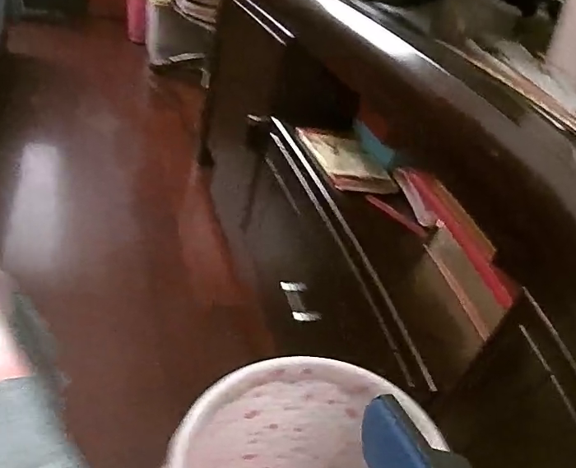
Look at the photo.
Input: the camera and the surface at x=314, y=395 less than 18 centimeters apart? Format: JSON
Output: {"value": false}
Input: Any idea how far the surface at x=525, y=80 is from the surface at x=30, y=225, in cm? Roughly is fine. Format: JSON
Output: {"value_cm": 107}
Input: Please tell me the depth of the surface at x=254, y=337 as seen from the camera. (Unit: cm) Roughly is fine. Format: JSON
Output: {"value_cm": 103}
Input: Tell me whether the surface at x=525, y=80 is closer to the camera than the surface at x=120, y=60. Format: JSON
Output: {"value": true}
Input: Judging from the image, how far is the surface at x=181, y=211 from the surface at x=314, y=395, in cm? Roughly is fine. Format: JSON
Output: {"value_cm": 94}
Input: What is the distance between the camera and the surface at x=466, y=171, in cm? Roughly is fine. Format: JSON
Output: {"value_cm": 46}
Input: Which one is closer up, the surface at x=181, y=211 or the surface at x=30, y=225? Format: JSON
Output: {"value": "surface at x=30, y=225"}
